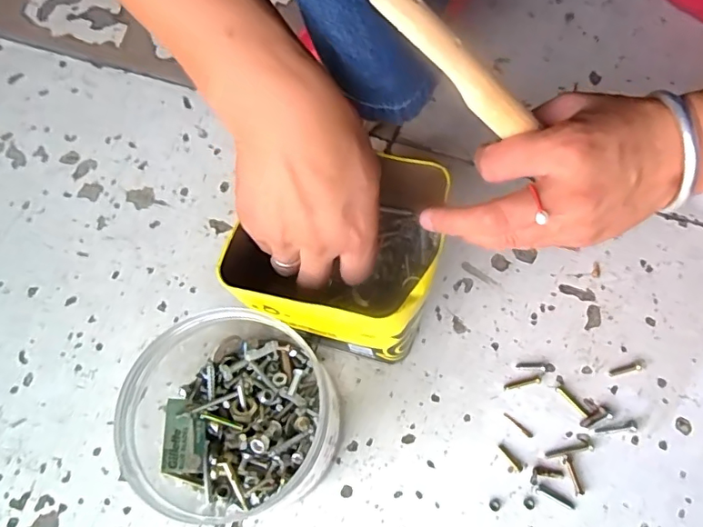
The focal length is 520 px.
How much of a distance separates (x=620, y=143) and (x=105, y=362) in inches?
14.49

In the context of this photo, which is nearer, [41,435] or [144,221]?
[41,435]

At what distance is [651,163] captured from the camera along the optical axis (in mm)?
260

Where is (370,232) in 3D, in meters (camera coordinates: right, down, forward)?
(0.012, -0.017, 0.290)

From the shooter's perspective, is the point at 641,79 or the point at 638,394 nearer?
the point at 638,394

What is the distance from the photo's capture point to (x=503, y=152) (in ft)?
0.894

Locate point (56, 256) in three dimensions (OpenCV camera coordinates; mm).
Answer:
(-228, -4, 432)

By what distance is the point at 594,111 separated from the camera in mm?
269

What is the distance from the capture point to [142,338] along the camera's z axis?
1.311 feet

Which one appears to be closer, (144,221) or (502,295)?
(502,295)

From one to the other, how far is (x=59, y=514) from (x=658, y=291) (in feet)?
1.448

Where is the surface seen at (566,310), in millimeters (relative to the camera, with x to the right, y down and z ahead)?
(157, 34, 366)

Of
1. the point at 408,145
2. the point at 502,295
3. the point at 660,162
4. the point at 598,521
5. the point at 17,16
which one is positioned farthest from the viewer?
the point at 17,16

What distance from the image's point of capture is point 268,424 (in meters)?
0.346

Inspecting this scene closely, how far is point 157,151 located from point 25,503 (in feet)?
0.917

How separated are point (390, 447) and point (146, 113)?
1.153 ft

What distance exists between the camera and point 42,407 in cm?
38.8

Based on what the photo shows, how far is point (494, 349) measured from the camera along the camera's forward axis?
36.3 cm

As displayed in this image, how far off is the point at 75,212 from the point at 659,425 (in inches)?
18.48

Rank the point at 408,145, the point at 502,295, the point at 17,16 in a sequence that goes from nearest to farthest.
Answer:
the point at 502,295 < the point at 408,145 < the point at 17,16

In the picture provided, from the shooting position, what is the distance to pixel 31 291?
0.426m

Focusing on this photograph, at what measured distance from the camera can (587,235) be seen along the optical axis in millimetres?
279

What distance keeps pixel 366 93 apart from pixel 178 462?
9.61 inches
